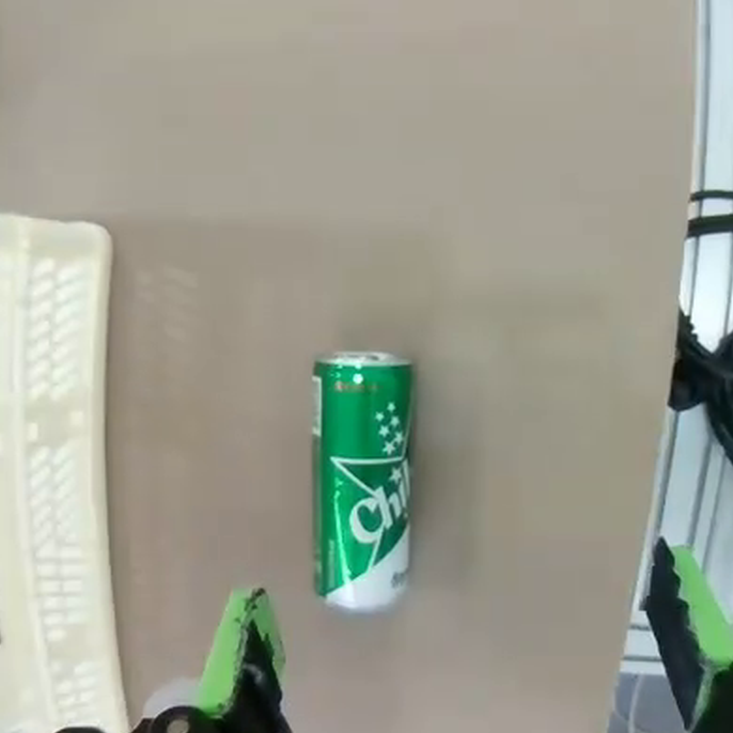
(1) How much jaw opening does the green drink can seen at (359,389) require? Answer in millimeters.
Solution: Approximately 49 millimeters
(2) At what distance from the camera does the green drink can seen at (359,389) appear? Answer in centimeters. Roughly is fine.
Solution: Approximately 33 centimeters
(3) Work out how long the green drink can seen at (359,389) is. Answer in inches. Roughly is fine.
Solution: Approximately 5 inches
